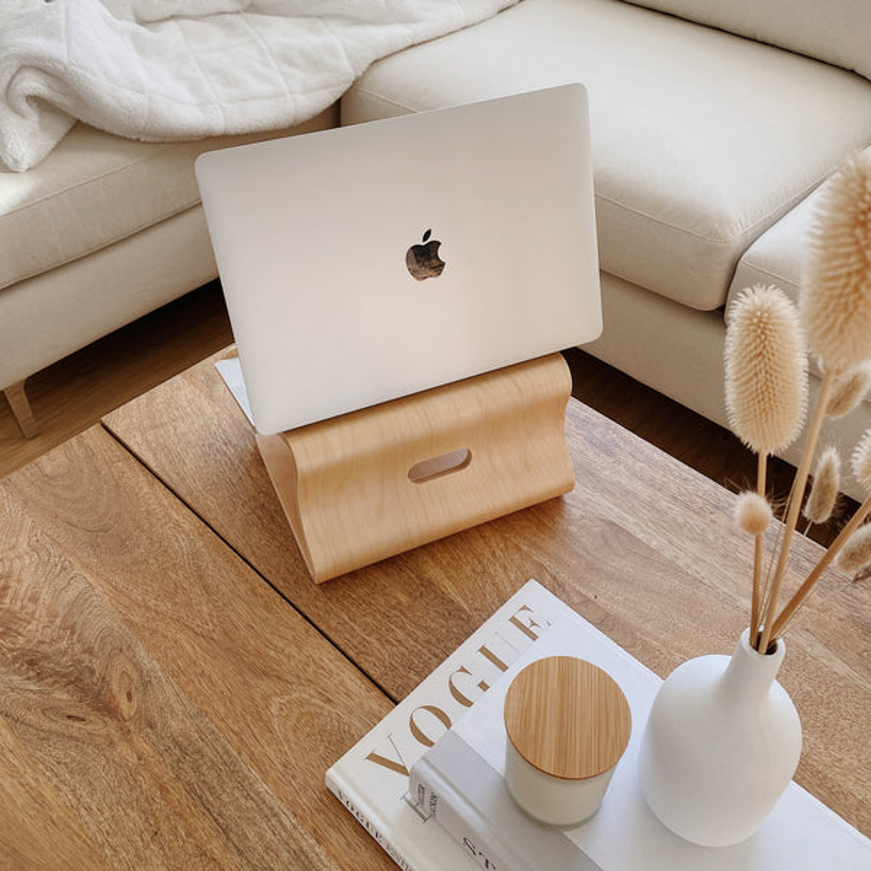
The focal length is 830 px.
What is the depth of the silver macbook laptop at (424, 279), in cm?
67.4
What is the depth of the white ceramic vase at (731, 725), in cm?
47.8
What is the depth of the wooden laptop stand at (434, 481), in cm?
75.2
